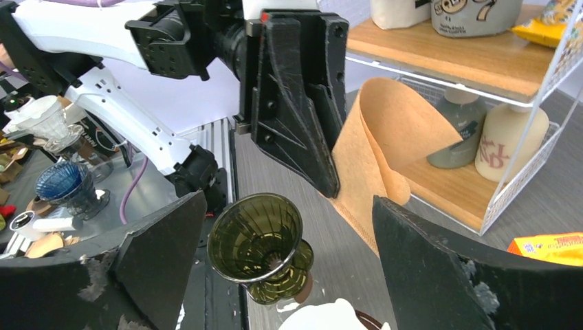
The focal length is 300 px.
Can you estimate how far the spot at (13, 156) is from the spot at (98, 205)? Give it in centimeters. About 296.4 cm, straight-line.
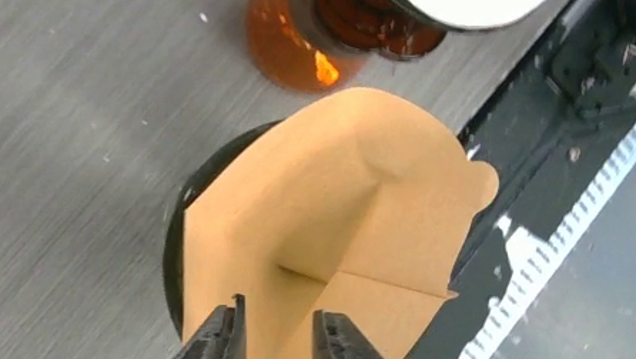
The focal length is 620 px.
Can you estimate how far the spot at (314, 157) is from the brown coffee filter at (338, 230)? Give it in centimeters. About 2.4 cm, straight-line.
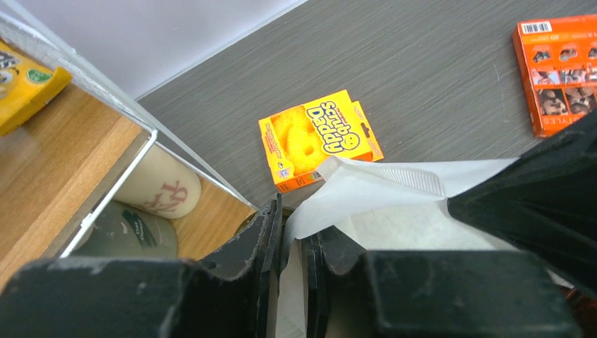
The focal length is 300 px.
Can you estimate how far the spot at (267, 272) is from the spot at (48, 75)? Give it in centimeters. About 23.1 cm, straight-line.
